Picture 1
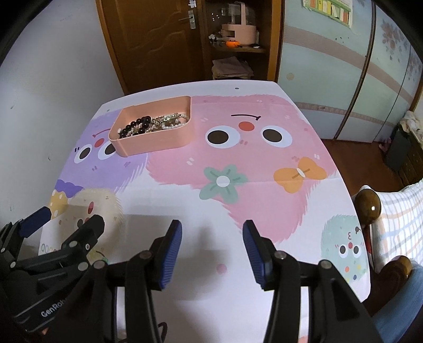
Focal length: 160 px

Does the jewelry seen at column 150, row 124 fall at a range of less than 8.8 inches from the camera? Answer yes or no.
No
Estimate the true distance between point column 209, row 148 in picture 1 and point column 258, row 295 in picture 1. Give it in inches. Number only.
10.0
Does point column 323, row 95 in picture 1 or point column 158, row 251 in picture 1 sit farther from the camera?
point column 323, row 95 in picture 1
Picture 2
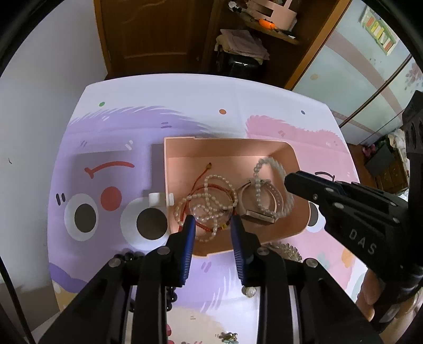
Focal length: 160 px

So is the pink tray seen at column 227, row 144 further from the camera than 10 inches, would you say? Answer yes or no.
No
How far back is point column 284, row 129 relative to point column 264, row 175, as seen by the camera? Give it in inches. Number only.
1.9
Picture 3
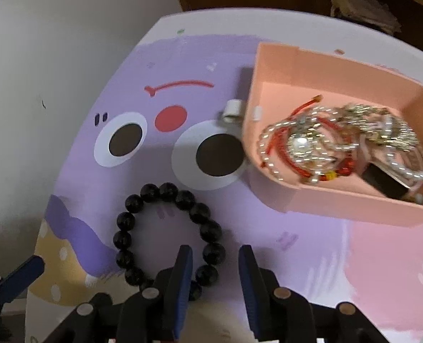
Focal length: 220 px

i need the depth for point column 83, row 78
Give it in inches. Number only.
26.6
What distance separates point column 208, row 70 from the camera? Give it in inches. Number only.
9.0
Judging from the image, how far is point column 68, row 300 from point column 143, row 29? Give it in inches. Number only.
46.0
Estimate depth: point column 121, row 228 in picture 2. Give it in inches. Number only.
7.0
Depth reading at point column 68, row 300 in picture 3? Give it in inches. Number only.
5.8
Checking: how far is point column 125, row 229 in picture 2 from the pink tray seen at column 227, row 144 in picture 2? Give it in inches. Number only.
6.7
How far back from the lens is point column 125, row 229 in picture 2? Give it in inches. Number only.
7.0
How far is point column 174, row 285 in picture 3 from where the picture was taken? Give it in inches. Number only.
3.2
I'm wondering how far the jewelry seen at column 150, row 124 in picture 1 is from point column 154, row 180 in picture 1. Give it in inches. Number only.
5.3
